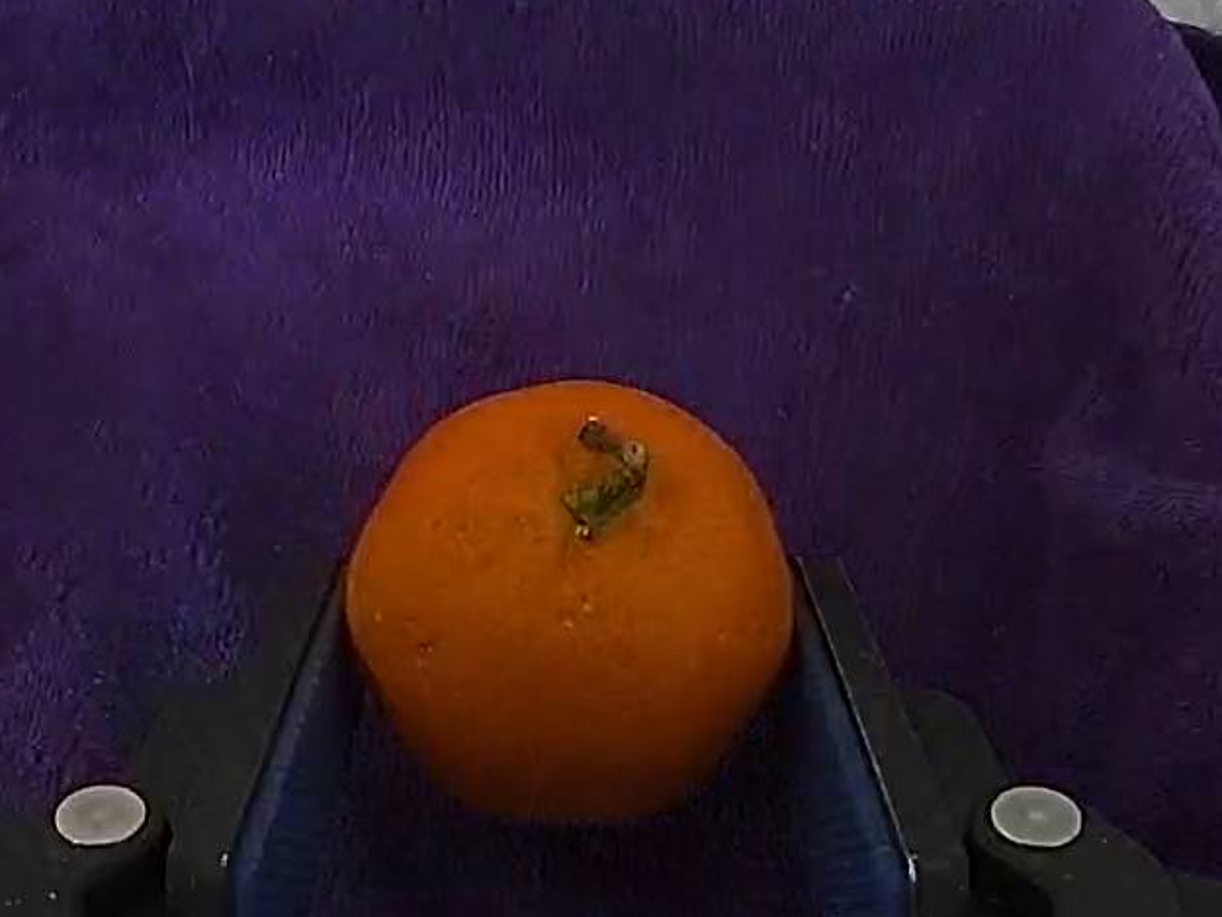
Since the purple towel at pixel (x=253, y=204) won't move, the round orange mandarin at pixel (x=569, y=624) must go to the left in the image to meet it.
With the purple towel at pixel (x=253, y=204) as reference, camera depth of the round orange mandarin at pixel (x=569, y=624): closer.
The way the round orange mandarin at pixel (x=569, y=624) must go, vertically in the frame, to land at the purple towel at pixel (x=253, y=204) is up.
